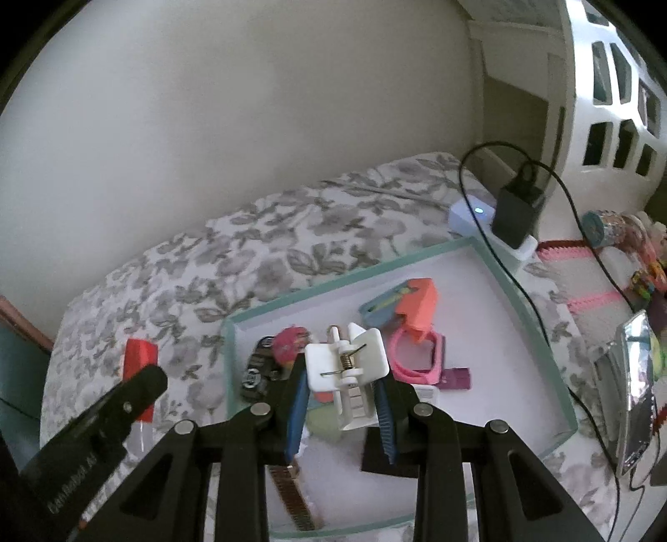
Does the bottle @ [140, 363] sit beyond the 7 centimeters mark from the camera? Yes
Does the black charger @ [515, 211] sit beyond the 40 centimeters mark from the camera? No
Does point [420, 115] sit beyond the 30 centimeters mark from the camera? Yes
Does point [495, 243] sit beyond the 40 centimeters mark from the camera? No
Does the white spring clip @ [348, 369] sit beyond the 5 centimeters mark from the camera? Yes
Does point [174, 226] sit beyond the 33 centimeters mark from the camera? Yes
